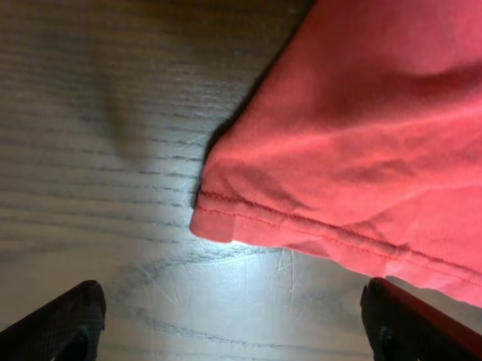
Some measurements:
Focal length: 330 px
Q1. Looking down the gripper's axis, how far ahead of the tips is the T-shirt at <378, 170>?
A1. For the fingertips to be even with the T-shirt at <378, 170>, the arm must advance 5.3 cm.

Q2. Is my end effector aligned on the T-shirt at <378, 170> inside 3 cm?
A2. No

